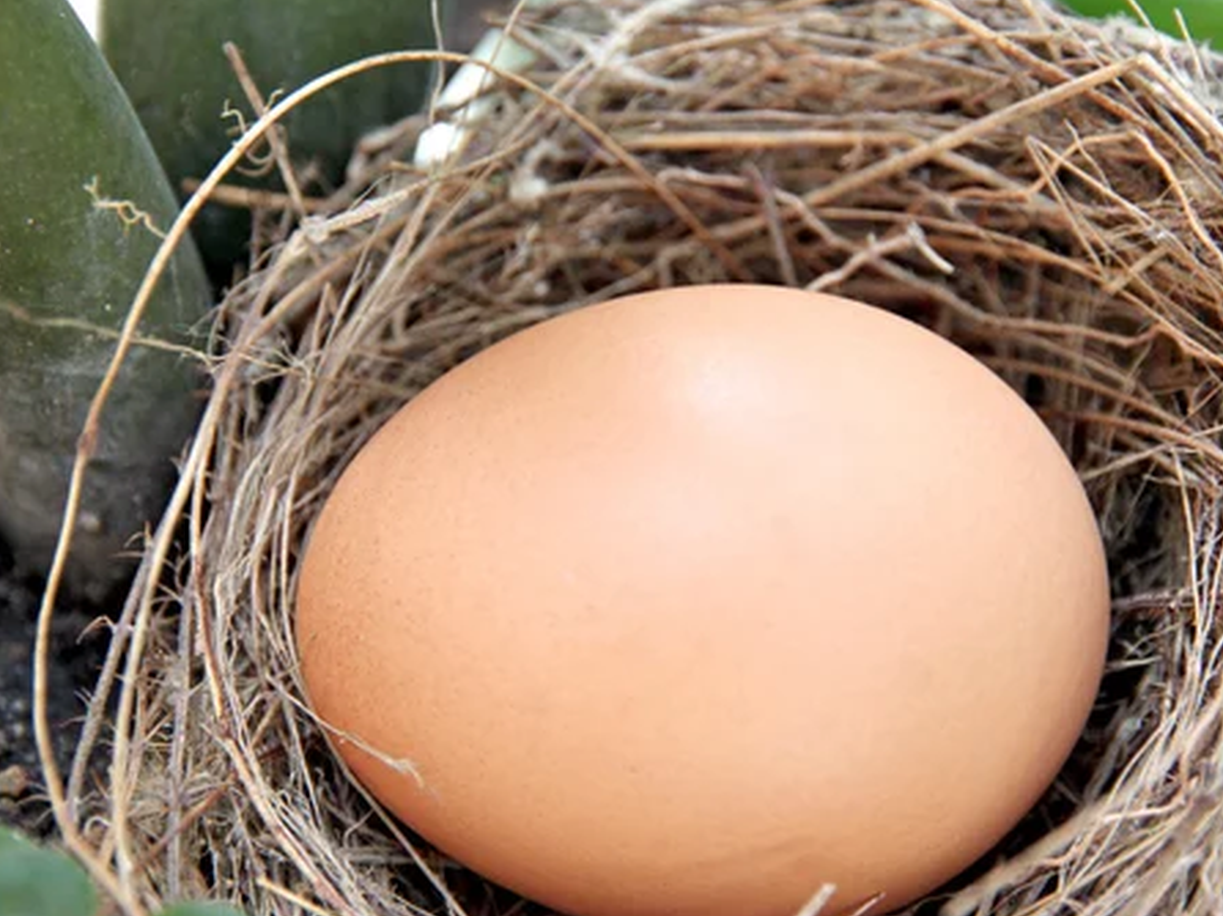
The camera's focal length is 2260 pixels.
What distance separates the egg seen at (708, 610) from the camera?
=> 0.165 m.
